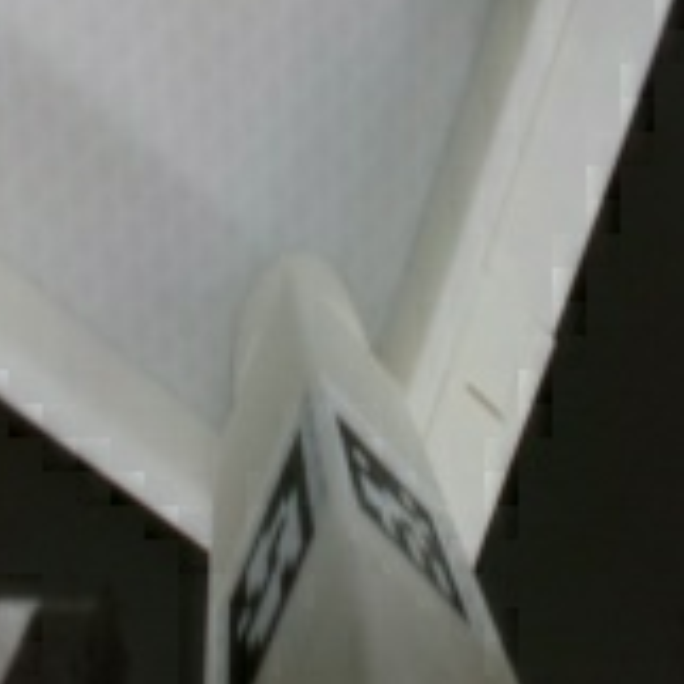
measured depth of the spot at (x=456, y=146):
6.4 inches
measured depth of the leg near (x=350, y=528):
3.3 inches
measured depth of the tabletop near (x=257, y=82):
6.3 inches
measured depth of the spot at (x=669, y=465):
8.0 inches
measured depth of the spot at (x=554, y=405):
7.6 inches
